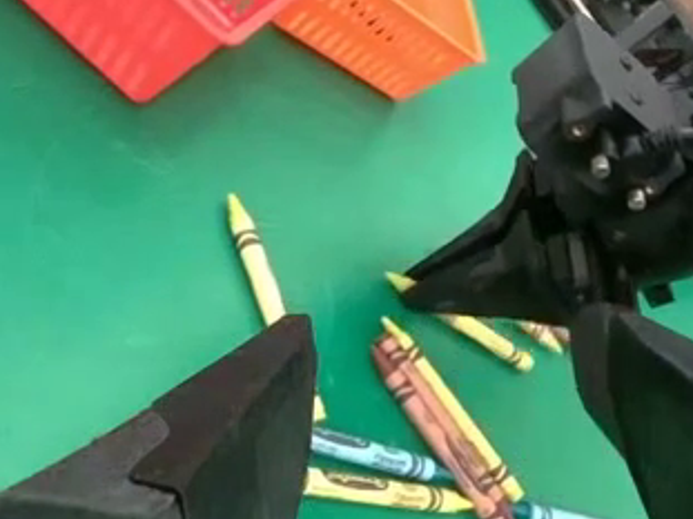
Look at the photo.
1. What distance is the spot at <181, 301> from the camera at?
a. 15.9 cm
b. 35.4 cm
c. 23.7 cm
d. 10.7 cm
c
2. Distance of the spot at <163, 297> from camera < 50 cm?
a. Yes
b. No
a
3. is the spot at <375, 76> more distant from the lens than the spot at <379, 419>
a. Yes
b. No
a
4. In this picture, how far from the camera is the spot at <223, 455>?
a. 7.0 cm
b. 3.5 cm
a
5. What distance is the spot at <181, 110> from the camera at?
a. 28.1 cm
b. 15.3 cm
a
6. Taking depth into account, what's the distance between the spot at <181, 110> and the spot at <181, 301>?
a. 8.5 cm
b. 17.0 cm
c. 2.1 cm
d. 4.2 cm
a
